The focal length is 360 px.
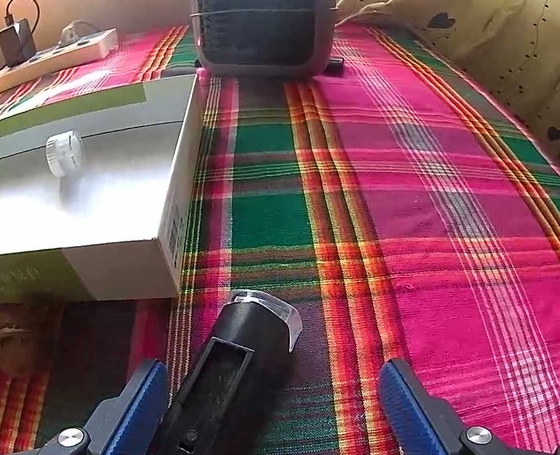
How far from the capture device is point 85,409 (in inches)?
4.09

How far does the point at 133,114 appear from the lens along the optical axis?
22.1 centimetres

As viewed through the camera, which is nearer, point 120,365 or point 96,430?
point 96,430

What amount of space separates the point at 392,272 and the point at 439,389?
55mm

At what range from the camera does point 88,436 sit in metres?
0.06

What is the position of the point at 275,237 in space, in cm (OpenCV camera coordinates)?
(-0.2, 0.4, 16.3)

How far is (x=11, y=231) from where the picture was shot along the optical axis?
166 mm

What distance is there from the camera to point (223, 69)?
283 millimetres

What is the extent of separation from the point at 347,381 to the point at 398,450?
0.103 feet

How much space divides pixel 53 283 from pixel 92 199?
7.4 cm

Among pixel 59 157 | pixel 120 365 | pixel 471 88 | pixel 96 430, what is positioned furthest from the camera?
pixel 471 88

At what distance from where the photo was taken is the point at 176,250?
0.14 meters

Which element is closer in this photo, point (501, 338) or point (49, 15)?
point (501, 338)

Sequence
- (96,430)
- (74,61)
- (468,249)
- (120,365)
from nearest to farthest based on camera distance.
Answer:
(96,430), (120,365), (468,249), (74,61)

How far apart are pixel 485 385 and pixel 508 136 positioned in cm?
22.4

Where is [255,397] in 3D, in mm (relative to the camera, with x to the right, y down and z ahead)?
(-7, 52, 101)

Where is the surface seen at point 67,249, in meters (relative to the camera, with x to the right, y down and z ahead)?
(-0.074, 0.006, 0.108)

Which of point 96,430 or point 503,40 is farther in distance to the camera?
point 503,40

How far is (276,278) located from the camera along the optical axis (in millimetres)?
146

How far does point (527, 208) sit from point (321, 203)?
13.3 centimetres

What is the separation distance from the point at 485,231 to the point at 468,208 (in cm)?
1.8

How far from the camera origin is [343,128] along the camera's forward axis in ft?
0.77

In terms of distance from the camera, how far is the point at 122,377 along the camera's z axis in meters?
0.11
